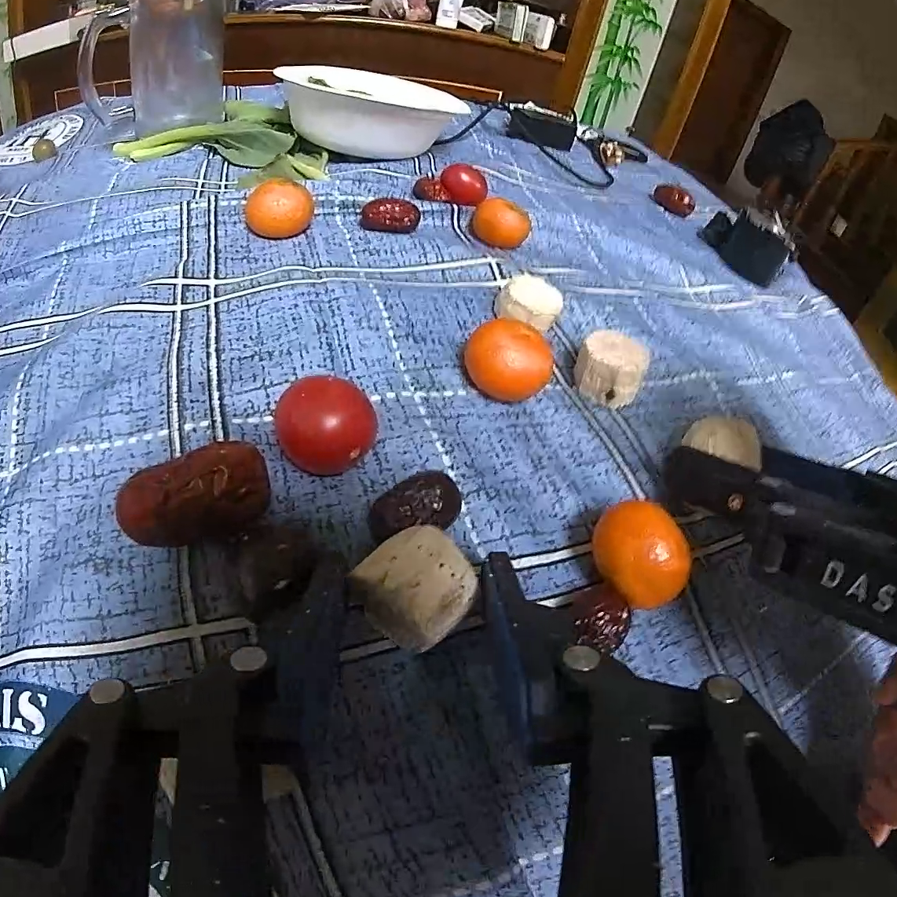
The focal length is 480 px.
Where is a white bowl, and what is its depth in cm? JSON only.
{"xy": [367, 112], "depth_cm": 26.2}
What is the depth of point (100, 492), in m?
0.131
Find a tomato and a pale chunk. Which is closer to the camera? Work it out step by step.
Tomato: at (326, 425), depth ≈ 13.8 cm
Pale chunk: at (415, 599), depth ≈ 10.4 cm
Comparison: 10.4 < 13.8
Closer to the camera: pale chunk
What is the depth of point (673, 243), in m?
0.334
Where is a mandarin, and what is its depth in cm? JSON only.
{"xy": [642, 554], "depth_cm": 12.3}
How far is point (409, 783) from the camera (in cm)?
9.8
